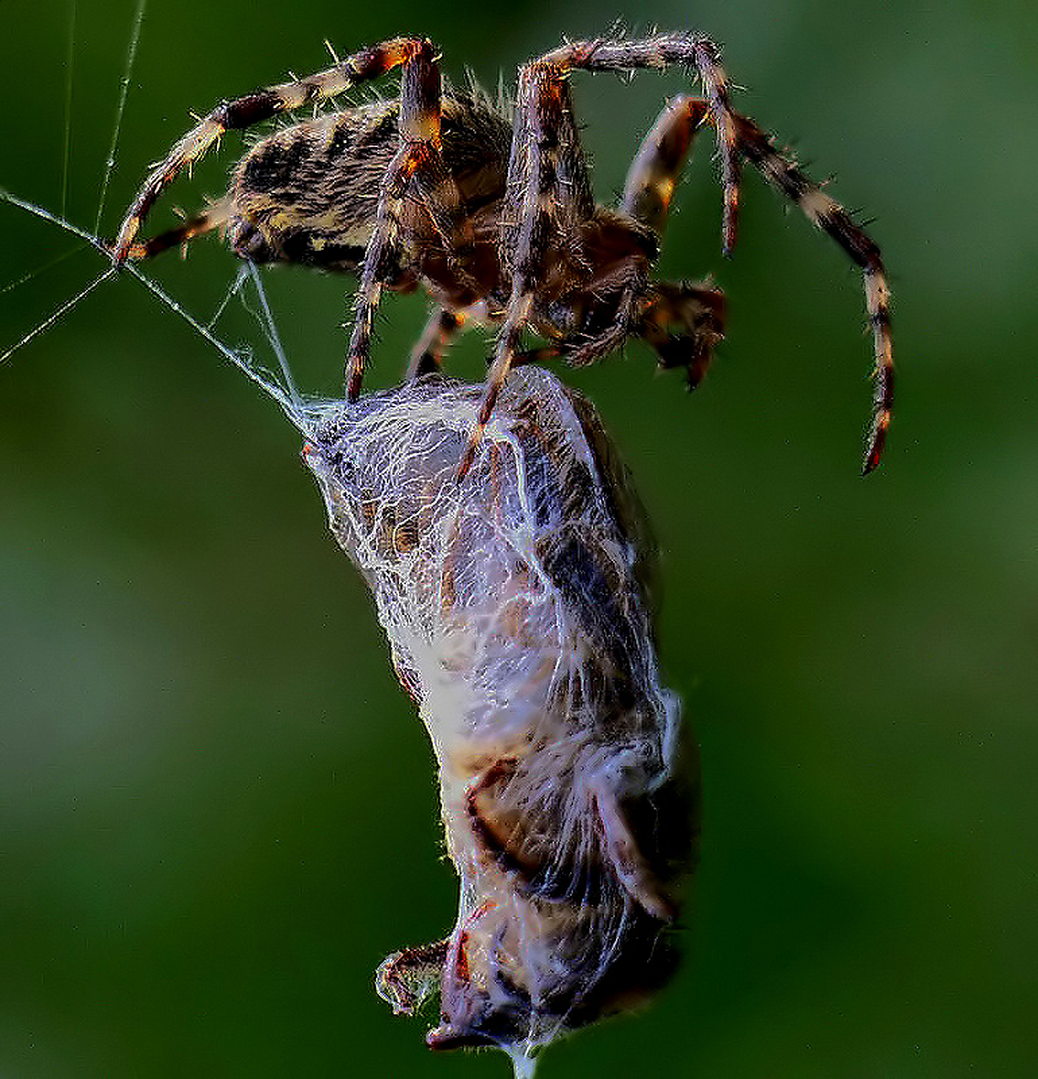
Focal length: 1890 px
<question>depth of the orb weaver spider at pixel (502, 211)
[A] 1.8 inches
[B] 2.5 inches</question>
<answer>[A] 1.8 inches</answer>
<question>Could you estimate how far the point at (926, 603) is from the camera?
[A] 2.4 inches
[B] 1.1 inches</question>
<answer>[A] 2.4 inches</answer>
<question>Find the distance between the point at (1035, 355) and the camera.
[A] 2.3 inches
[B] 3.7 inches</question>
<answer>[A] 2.3 inches</answer>
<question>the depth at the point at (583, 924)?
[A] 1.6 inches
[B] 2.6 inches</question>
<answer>[A] 1.6 inches</answer>
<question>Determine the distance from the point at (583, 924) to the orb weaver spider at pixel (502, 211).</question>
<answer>0.7 inches</answer>
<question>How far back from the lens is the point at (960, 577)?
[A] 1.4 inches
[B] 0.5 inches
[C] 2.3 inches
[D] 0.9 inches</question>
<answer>[C] 2.3 inches</answer>
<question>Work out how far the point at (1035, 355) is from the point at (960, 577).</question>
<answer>0.3 inches</answer>
